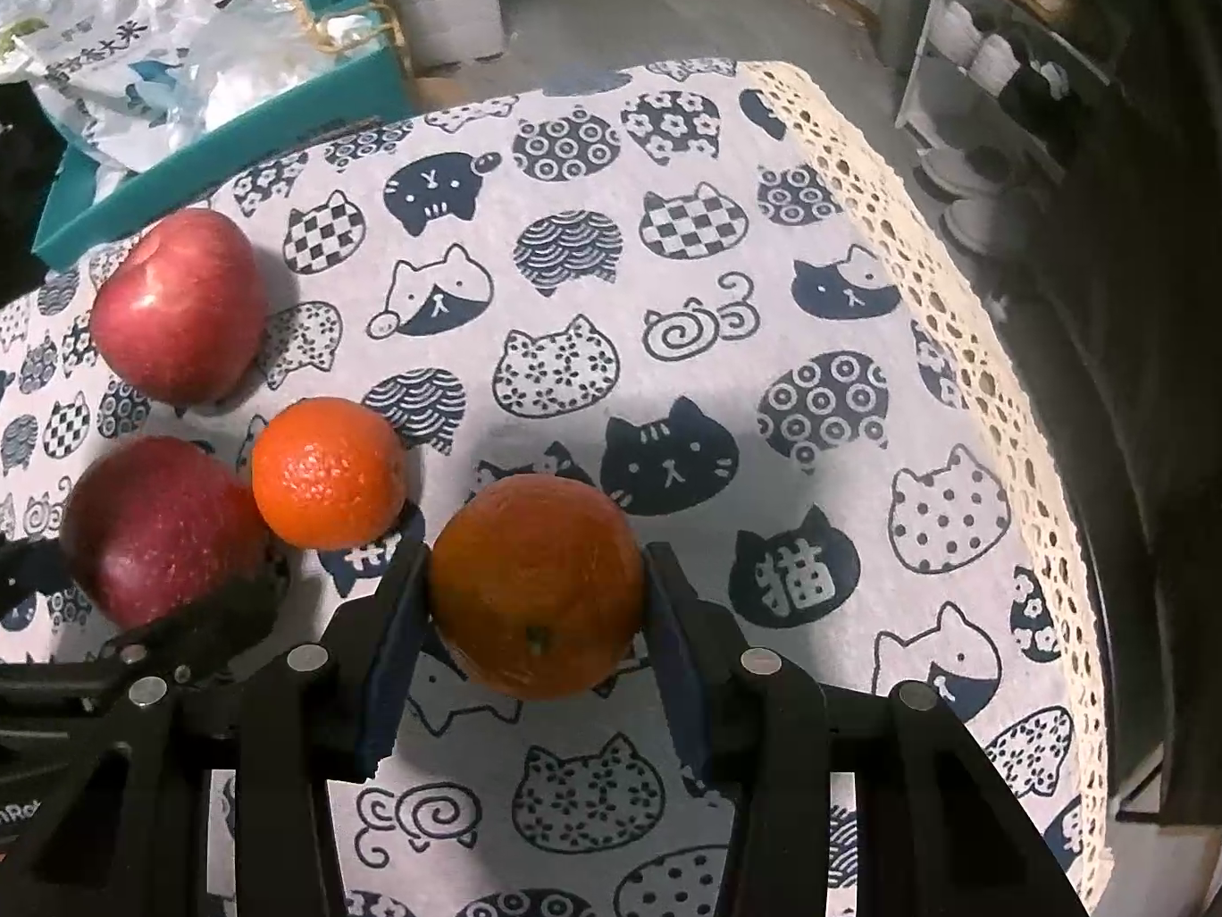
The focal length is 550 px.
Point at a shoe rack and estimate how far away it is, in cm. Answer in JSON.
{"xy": [949, 108], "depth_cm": 60.9}
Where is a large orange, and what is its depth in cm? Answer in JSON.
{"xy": [537, 572], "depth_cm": 9.4}
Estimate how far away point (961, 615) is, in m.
0.113
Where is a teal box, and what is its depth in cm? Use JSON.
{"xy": [364, 92], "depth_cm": 33.7}
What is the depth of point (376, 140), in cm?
21.4
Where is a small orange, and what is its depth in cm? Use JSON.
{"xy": [329, 463], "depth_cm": 13.9}
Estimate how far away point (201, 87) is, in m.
0.331
